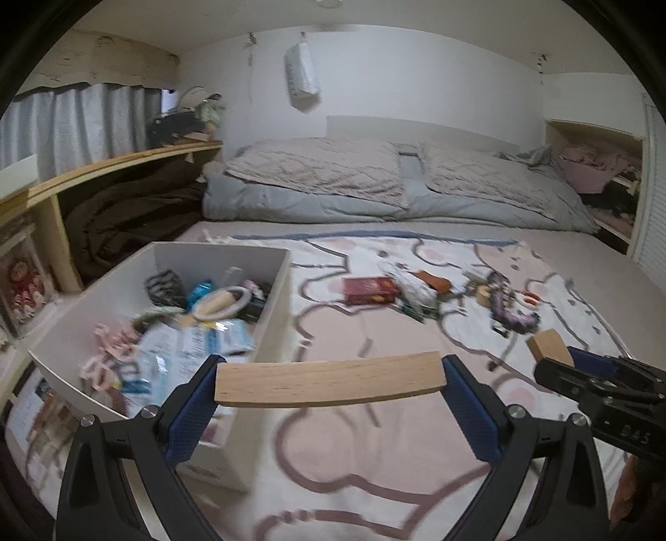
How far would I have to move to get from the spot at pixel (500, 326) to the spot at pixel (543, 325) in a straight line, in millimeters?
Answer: ~104 millimeters
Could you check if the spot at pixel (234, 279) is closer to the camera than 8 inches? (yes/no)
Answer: no
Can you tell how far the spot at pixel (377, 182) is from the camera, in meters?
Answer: ~0.869 meters
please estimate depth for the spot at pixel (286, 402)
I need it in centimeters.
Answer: ~8.6 centimeters
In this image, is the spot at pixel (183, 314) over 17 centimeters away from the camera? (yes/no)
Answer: yes
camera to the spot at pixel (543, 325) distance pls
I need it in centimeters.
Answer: ~34.0 centimeters
